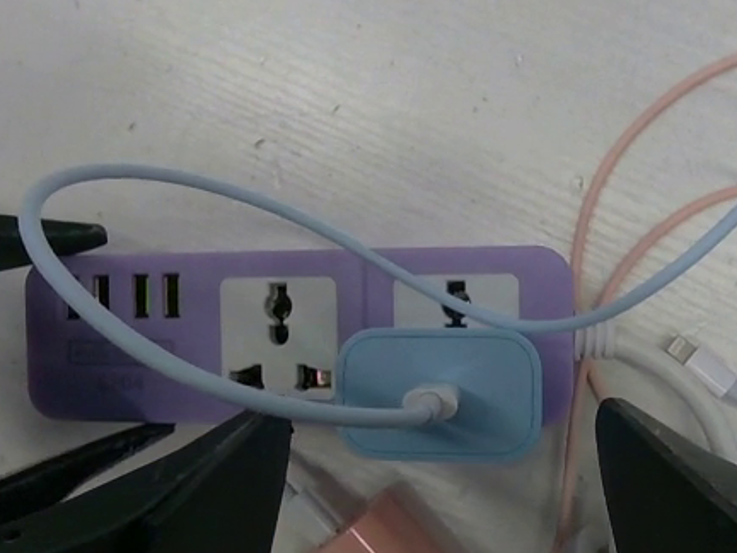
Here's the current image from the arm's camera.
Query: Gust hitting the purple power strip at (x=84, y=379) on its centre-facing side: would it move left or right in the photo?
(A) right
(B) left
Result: B
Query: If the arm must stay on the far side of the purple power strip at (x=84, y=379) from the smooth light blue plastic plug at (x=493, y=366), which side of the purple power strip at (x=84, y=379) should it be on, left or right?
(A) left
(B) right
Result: A
